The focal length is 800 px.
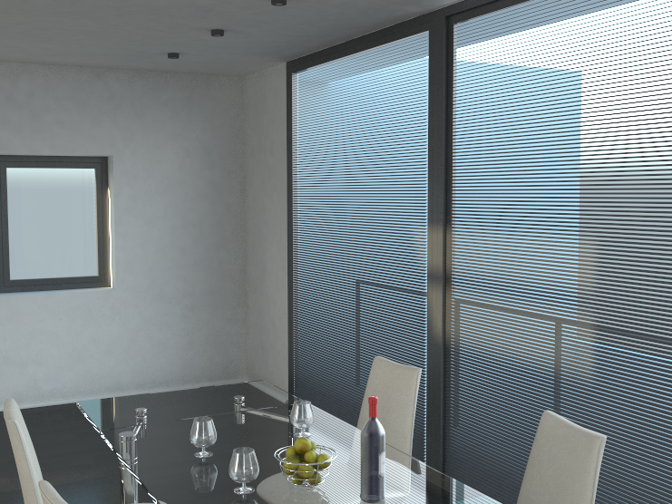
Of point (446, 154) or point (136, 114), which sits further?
point (136, 114)

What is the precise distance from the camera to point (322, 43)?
215 inches

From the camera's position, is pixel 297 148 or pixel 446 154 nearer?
pixel 446 154

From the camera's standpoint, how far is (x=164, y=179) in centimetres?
672

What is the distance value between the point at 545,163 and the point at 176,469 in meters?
2.19

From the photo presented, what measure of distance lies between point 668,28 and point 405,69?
184 centimetres

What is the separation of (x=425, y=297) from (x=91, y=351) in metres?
3.16

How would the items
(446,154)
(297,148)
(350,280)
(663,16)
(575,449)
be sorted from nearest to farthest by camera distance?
(575,449), (663,16), (446,154), (350,280), (297,148)

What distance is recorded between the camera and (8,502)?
4360 millimetres

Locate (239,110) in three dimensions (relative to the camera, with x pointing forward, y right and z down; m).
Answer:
(7.00, -0.84, -1.24)

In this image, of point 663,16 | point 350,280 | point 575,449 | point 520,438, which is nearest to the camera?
point 575,449

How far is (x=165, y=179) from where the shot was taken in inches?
265

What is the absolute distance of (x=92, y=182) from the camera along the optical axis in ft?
21.8

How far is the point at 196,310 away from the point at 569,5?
4312mm

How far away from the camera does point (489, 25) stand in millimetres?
4130

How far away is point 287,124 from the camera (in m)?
6.23

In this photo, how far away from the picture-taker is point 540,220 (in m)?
3.82

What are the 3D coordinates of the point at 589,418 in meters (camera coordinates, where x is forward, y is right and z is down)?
(3.60, 1.12, 0.74)

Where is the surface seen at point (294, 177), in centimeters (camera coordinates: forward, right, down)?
(614, -32, -57)

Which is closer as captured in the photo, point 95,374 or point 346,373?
point 346,373

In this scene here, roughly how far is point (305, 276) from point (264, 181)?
1.05 m

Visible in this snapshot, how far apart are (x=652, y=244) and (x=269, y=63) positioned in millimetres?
3801

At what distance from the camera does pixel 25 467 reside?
258cm
